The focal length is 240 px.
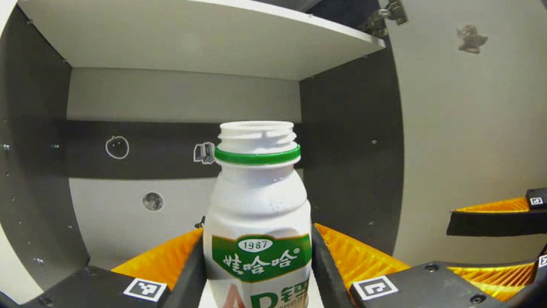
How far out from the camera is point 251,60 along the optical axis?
1.240 feet

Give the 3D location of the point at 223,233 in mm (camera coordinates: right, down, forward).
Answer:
(-22, 41, 101)

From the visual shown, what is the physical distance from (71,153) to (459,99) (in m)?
0.594

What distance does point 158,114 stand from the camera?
390 mm

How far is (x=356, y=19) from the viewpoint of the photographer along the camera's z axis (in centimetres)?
33.5

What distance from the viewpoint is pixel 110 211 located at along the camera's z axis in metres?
0.357

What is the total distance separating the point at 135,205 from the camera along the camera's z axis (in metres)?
0.381

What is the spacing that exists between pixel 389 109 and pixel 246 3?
26.0cm

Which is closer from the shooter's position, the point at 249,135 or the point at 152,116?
the point at 249,135

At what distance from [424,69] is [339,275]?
0.976 ft

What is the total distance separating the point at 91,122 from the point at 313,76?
0.458 m

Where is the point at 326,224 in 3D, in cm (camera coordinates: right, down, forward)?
(11.4, 17.5, 48.7)

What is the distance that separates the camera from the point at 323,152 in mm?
482

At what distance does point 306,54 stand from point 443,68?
220 mm

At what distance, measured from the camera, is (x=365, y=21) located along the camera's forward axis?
0.318m

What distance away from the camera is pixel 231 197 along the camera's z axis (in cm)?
10.2

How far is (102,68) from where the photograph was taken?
0.328 metres

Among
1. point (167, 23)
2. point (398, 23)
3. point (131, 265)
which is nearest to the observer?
point (131, 265)

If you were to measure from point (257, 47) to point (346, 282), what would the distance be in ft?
1.106

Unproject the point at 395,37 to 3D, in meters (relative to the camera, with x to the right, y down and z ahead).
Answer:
(0.185, -0.184, 0.278)

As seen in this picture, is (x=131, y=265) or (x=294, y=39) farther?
(x=294, y=39)

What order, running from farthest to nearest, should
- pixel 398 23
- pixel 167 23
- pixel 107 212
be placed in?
1. pixel 107 212
2. pixel 398 23
3. pixel 167 23

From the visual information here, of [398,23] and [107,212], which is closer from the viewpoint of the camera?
[398,23]
